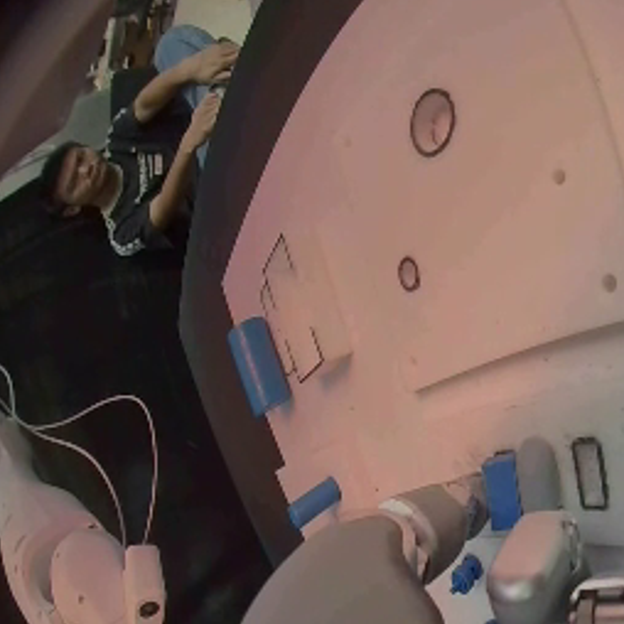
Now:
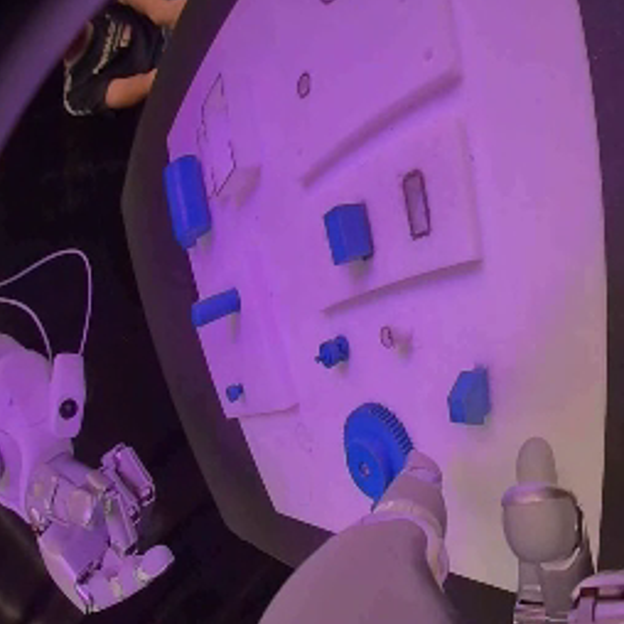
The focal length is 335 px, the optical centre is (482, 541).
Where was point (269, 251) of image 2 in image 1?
[372, 450]
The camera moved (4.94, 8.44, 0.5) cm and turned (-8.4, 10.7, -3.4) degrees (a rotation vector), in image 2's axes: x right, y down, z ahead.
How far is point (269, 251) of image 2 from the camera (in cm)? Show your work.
Same point in image 1: (372, 450)
Lens distortion: too large to triangulate
Estimated depth: about 17.4 cm
